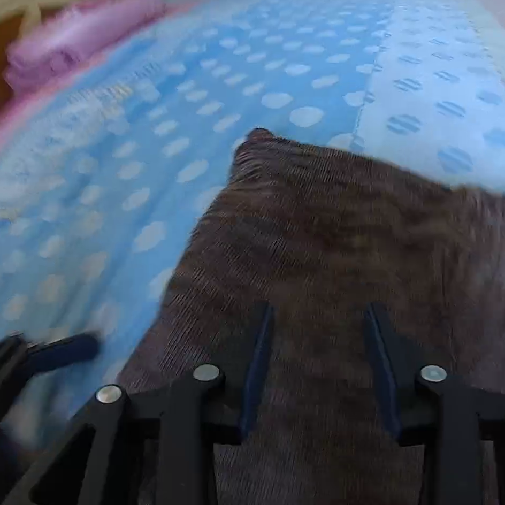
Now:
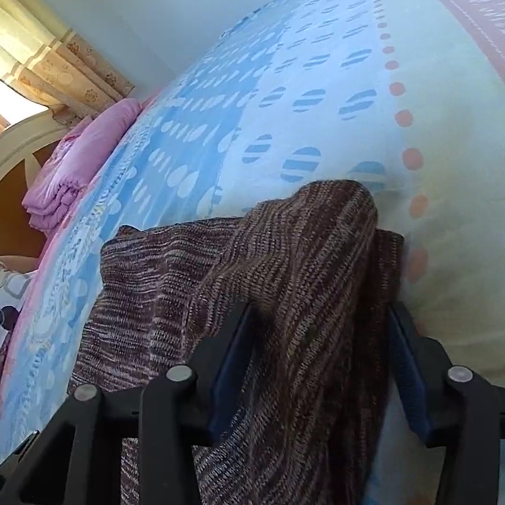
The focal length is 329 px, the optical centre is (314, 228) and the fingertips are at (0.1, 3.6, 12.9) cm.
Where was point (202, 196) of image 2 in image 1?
[334, 135]
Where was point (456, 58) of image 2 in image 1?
out of view
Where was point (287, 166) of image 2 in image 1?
[442, 156]
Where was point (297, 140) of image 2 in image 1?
[449, 139]
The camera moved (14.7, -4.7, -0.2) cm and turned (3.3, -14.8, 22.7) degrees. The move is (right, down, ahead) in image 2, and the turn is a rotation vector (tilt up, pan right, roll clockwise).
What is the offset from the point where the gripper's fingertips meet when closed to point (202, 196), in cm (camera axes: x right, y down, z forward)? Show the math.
Match in image 1: (334, 135)
Lens distortion: small
Without the rotation = (334, 135) rotated by (-3.3, 14.8, -22.7) degrees = (384, 134)
Disparity in x = 384 - 202 = 182 px
Pixels from centre = 384 - 314 = 70 px
Depth = (focal length * move right - pixels from centre * move ahead) / disparity = (329 * 14.7 - 70 * (-0.2)) / 182 = (4836.3 - (-14)) / 182 = 4850.3 / 182 = 26.7 cm
Right of the camera ≈ -9.5 cm
Down from the camera ≈ -2.8 cm
From the fingertips = (right, down, depth) - fingertips = (-9.5, -2.8, 26.7) - (0.1, 3.6, 12.9) = (-9.6, -6.4, 13.8) cm
Between the fingers? no
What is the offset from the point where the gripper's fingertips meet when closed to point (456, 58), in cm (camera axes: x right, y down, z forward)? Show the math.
Match in image 1: out of view, so can't triangulate
Depth ≈ 17.8 cm
Right of the camera ≈ 9.2 cm
Down from the camera ≈ -11.1 cm
From the fingertips = (right, down, depth) - fingertips = (9.2, -11.1, 17.8) - (0.1, 3.6, 12.9) = (9.1, -14.7, 4.9) cm
Between the fingers? no
